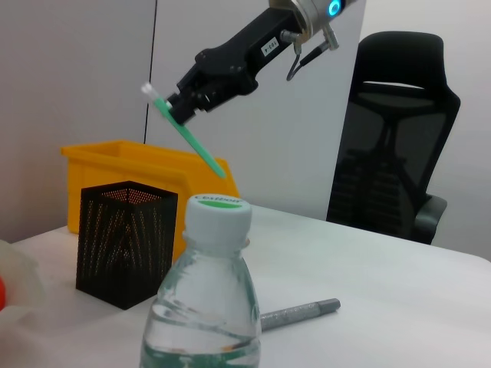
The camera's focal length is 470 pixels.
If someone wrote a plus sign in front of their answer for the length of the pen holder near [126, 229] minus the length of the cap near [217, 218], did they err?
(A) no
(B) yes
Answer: (A)
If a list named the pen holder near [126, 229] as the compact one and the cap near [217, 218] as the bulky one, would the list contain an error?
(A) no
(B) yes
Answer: (B)
